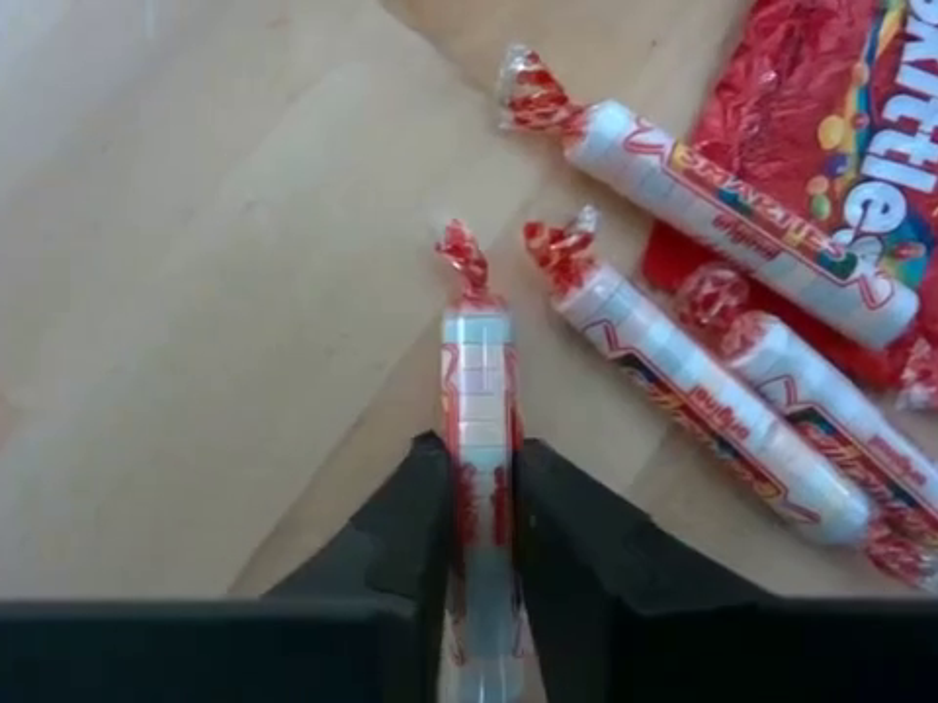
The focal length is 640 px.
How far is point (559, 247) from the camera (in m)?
0.105
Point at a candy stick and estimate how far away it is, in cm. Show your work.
Pixel: (620, 149)
Endpoints: (500, 76), (907, 327)
Size in the image = √((907 - 500)² + (327 - 76)²) = 478 px
True size ≈ 8.1 cm
Distance = focal length × true size / size in the image = 640 × 8.1 / 478 = 10.8 cm
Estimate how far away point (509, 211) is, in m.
0.111
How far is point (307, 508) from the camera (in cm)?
10.7
